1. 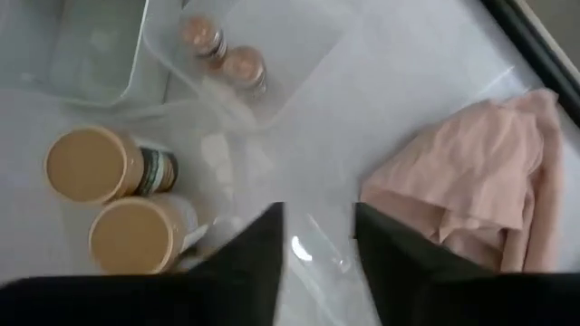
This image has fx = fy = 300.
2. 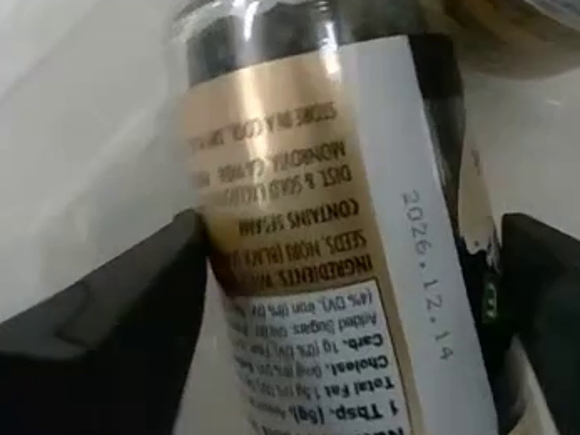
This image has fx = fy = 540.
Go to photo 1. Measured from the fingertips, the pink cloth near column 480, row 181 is 22.2 centimeters away.
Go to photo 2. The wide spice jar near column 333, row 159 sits 2.8 centimeters from the gripper's fingertips.
